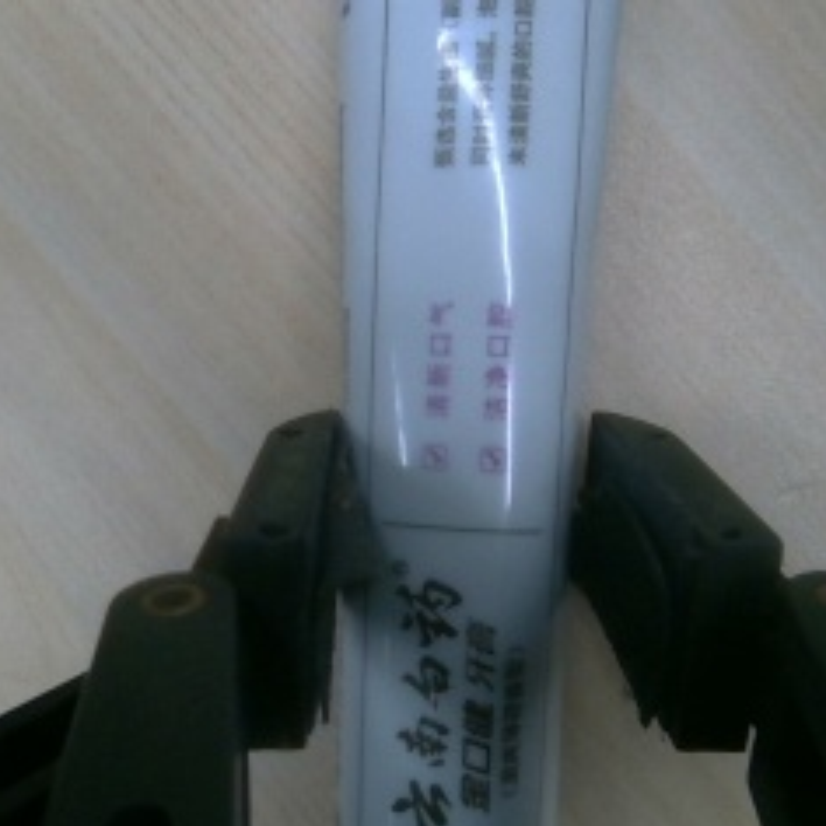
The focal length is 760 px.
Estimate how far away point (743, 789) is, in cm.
11.8
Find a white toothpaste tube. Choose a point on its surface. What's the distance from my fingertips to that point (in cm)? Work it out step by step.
Where the fingertips would meet: pixel (454, 464), depth ≈ 11.2 cm
White toothpaste tube: pixel (474, 75), depth ≈ 7.7 cm
Ahead = object depth - fingertip depth = 7.7 - 11.2 = -3.5 cm
Right of the fingertips ≈ -0.1 cm
Down from the fingertips ≈ -4.1 cm
Total distance = sqrt(ahead^2 + right^2 + down^2) = sqrt((-3.5)^2 + (-0.1)^2 + (-4.1)^2) = 5.4 cm
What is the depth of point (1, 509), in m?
0.124
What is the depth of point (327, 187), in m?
0.114
